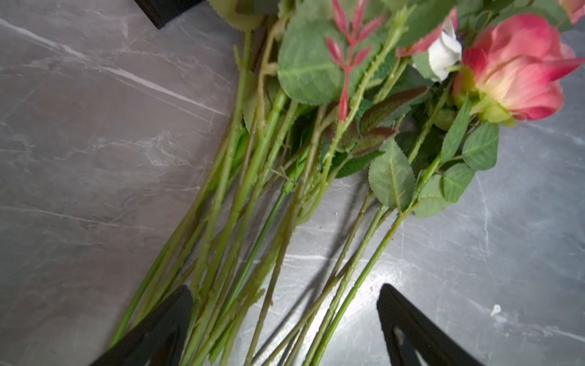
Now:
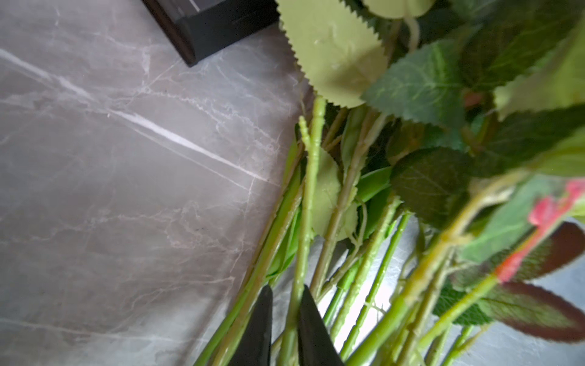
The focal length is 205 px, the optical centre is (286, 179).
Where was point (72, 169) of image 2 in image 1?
[77, 111]
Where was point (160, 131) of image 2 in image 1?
[138, 80]
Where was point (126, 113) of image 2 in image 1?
[112, 68]
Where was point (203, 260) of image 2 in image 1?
[176, 174]
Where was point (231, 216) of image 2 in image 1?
[196, 142]
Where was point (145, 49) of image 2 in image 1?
[123, 18]
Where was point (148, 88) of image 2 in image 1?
[128, 48]
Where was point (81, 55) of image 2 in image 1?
[77, 28]
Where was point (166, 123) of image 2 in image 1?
[142, 74]
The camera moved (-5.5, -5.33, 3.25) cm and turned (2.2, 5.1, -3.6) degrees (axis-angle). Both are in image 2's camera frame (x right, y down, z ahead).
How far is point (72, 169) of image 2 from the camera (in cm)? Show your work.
In image 1: (77, 111)
Lens distortion: small
Without the rotation = (77, 111) rotated by (-2.2, -5.1, 3.6) degrees = (45, 99)
Parallax in y = 99 − 169 = -70 px
Pixels from centre = 99 − 179 = -80 px
Depth = (focal length × move down − pixels from centre × move ahead) / parallax = (205 × (-5.33) − (-80) × 3.25) / (-70) = (-1092.65 − (-260)) / (-70) = -832.65 / (-70) = 11.9 cm
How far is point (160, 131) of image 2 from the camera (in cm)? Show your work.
In image 1: (138, 80)
Lens distortion: small, but non-square pixels can throw off triangulation
Depth by eye ≈ 14.0 cm
